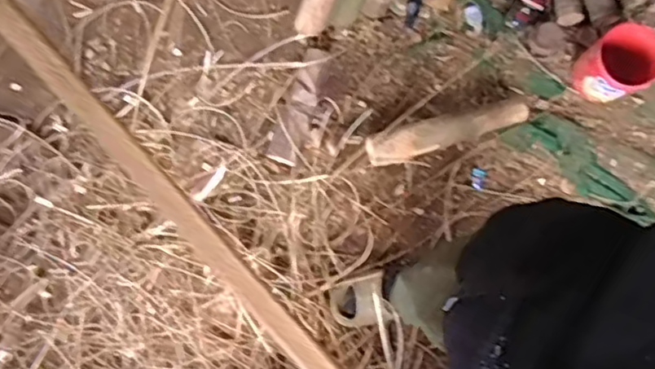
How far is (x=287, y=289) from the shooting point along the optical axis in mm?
1363

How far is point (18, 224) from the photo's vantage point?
141.2 centimetres

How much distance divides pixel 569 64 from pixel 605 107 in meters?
0.13

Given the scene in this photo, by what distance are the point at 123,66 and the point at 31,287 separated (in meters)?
0.56

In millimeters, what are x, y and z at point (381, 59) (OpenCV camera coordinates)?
(129, -298, 1505)

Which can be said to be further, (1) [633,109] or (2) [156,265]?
(1) [633,109]

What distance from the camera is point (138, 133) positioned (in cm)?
145.8

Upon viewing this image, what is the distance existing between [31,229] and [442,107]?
1.00m

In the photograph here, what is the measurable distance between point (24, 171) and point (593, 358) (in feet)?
4.54

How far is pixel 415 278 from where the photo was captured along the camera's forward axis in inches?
29.88

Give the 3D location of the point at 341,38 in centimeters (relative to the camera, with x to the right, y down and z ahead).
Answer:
(3.4, -35.1, 151.5)

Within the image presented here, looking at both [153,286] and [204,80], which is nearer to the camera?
[153,286]

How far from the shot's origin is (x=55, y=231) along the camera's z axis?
140.4cm

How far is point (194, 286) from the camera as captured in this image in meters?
1.33

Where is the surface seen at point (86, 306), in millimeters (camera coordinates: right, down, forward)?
(-532, 270, 1358)

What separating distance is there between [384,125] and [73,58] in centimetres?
76.4

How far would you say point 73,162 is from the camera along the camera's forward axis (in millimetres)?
1454

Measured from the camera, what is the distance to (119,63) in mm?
1512

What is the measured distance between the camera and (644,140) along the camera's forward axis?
148.2cm

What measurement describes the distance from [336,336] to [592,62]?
82.9cm

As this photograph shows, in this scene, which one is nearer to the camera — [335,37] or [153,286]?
[153,286]
